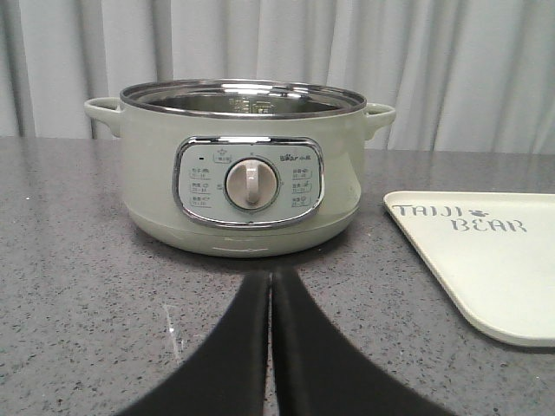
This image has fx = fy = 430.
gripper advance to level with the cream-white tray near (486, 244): 26 centimetres
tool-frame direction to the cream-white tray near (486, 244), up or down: down
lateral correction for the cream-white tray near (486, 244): right
